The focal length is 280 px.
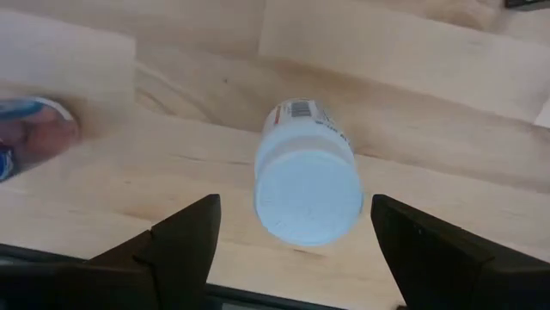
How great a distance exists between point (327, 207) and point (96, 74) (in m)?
0.177

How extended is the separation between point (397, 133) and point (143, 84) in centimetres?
17.7

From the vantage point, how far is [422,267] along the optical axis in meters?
0.077

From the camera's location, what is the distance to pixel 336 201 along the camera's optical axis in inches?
4.33

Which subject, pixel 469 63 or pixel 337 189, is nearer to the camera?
pixel 337 189

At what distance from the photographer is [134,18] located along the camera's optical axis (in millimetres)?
173

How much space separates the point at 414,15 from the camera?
0.540 feet

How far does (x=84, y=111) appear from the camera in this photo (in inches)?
7.78

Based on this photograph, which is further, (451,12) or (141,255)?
(451,12)

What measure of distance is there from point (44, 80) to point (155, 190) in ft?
0.351

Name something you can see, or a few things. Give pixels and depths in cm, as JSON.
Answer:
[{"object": "upright white aspirin bottle", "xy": [308, 180], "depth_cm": 10.7}]

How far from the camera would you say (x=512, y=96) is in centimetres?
17.9

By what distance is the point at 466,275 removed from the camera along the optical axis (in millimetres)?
62

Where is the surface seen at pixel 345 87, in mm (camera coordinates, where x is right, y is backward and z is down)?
(48, -182, -45)

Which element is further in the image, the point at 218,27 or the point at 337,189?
the point at 218,27

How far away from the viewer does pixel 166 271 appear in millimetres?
63

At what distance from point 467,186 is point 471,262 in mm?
175

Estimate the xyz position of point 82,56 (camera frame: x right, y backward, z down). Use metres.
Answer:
(-0.125, -0.183, -0.067)
